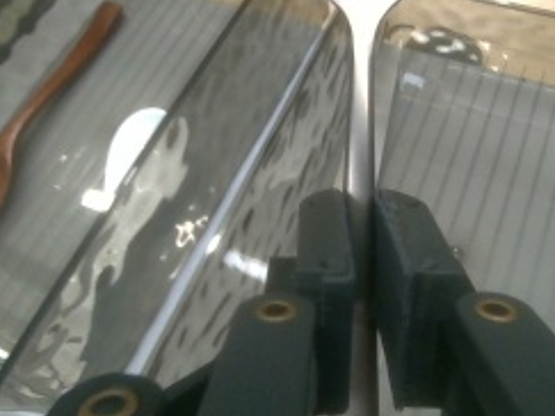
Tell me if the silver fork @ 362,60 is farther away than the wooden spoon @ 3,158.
no
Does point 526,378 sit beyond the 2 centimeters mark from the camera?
yes
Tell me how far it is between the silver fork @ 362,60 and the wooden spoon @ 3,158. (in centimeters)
Close to 24.9 centimeters.
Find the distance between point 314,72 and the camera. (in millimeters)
Estimated at 195 millimeters.
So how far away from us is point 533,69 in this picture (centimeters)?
Looks like 25.6 centimeters.
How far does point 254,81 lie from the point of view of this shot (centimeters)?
About 24.1 centimeters from the camera.
